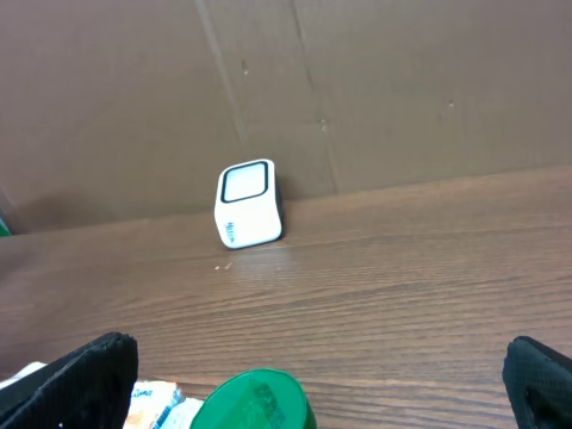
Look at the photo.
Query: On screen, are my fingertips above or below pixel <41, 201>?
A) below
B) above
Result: A)
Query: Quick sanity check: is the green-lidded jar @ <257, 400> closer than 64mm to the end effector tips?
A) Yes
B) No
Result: B)
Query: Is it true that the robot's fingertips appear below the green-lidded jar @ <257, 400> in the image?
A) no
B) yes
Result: A)
